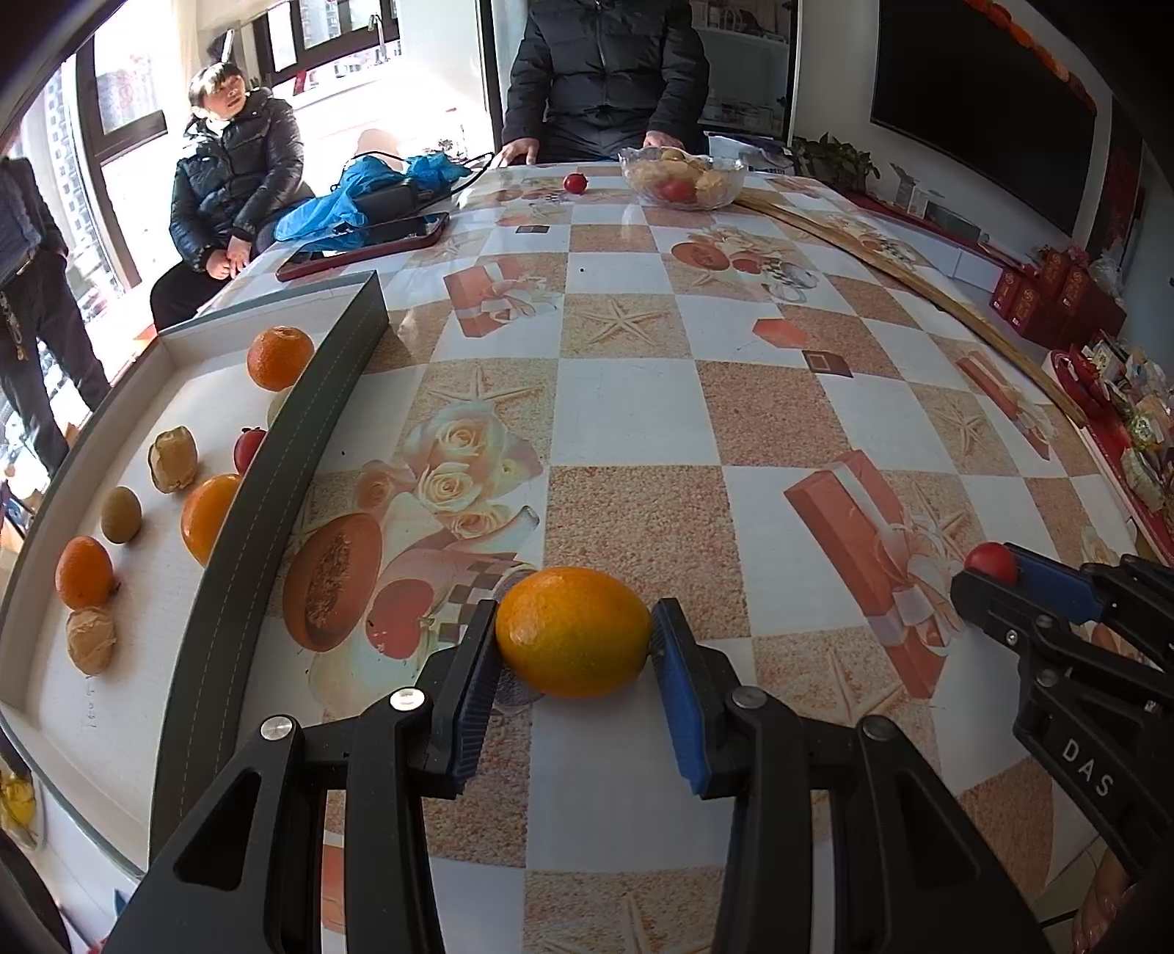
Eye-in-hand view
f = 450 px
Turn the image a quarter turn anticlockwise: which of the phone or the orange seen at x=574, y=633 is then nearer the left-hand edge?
the phone

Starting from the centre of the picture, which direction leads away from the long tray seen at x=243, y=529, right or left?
right

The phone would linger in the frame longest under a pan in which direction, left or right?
left

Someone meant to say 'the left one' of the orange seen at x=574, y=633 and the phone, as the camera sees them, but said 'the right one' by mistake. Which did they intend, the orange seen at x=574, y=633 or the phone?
the phone

